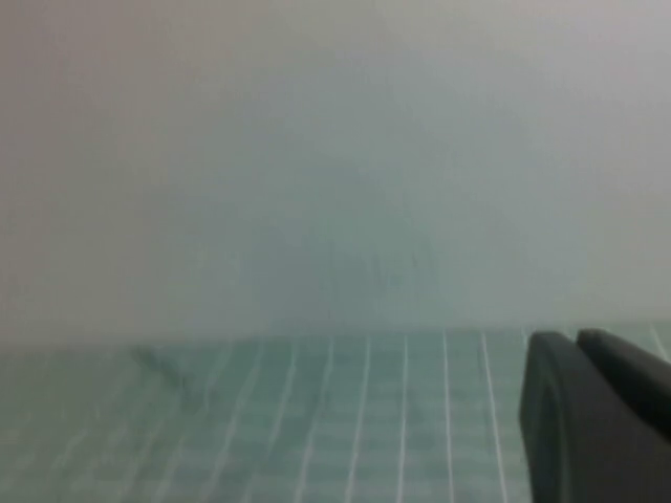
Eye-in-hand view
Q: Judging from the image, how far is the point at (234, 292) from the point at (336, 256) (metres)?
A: 0.152 m
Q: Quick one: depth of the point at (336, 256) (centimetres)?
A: 76.2 cm
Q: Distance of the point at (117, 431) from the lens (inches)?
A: 29.5 in
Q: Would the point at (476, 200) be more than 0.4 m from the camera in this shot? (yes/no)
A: yes
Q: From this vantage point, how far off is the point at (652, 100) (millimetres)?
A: 612 mm
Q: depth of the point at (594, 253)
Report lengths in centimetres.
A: 70.6 cm
